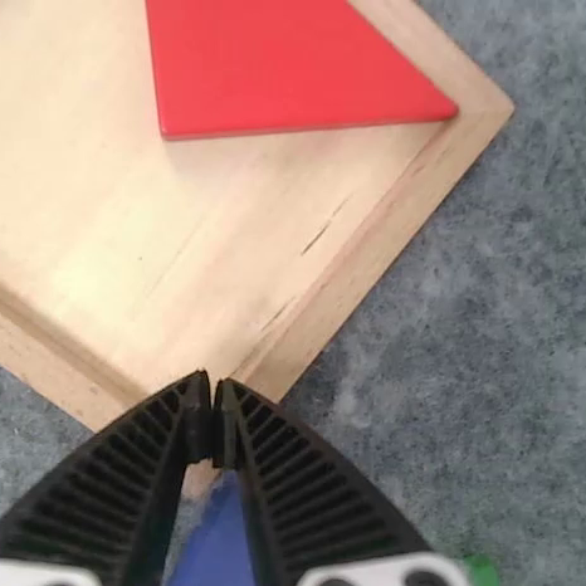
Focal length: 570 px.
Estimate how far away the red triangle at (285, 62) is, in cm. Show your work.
Real span ≈ 5.6 cm
Opposite edges: (152, 71), (402, 55)
Apparent span = √((402 - 152)² + (71 - 55)²) = 251 px
Depth = focal length × real span / apparent span = 570 × 5.6 / 251 = 12.7 cm
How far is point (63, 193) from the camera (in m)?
0.132
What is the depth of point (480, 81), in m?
0.132
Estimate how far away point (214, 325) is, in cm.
14.0
